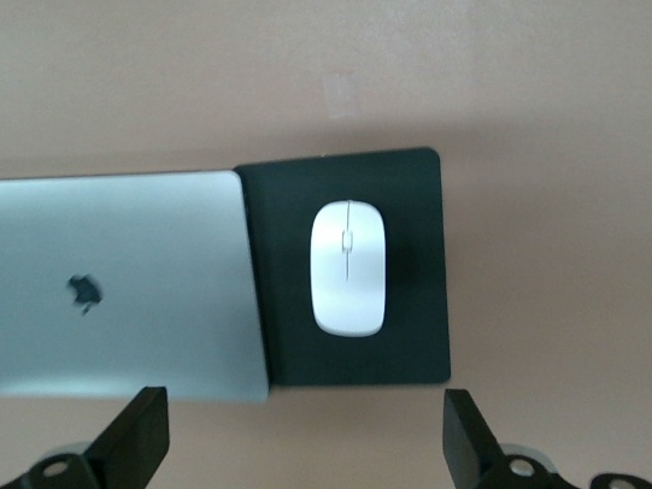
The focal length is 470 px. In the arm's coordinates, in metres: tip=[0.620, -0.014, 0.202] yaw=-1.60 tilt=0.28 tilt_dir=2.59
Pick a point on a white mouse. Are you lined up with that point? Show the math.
White mouse: pixel (347, 230)
Where the gripper would land: (359, 218)
Gap right in the image ≈ -0.009 m
Gap up in the image ≈ -0.009 m
Image right, in the arm's axes = (cos(yaw), sin(yaw)) = (cos(-1.60), sin(-1.60)) = (-0.029, -1.000)
Image up, in the arm's axes = (-sin(yaw), cos(yaw)) = (1.000, -0.029)
Move = gap right × image right + gap up × image up = -0.009 × (-0.029, -1.000) + (-0.009) × (1.000, -0.029) = (-0.009, 0.009) m
New position = tip + move = (0.620, -0.014) + (-0.009, 0.009) = (0.611, -0.005) m
Length of the move = √((-0.009)² + 0.009²) = 0.013 m
Lined up (within 0.02 m)? 0.013 < 0.02, so yes
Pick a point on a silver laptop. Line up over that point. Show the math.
Silver laptop: pixel (104, 284)
Where the gripper would land: (359, 218)
Gap right in the image ≈ -0.218 m
Gap up in the image ≈ -0.062 m
Image right, in the arm's axes = (cos(yaw), sin(yaw)) = (cos(-1.60), sin(-1.60)) = (-0.029, -1.000)
Image up, in the arm's axes = (-sin(yaw), cos(yaw)) = (1.000, -0.029)
Move = gap right × image right + gap up × image up = -0.218 × (-0.029, -1.000) + (-0.062) × (1.000, -0.029) = (-0.056, 0.220) m
New position = tip + move = (0.620, -0.014) + (-0.056, 0.220) = (0.564, 0.206) m
Length of the move = √((-0.056)² + 0.220²) = 0.227 m
Lined up before the move (within 0.02 m)? 0.227 ≥ 0.02, so no
